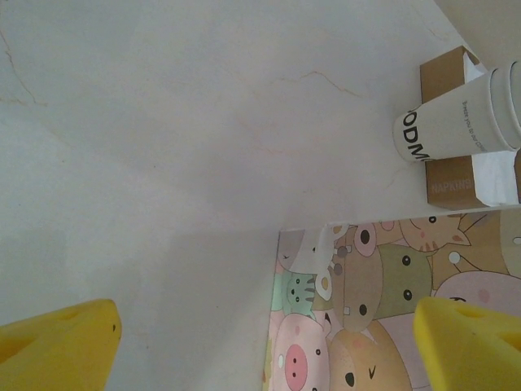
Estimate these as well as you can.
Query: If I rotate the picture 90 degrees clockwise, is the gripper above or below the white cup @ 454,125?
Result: above
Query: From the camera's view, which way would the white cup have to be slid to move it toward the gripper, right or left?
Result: left
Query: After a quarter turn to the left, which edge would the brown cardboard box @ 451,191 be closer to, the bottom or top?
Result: top
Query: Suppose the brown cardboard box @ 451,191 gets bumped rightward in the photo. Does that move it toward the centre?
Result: no
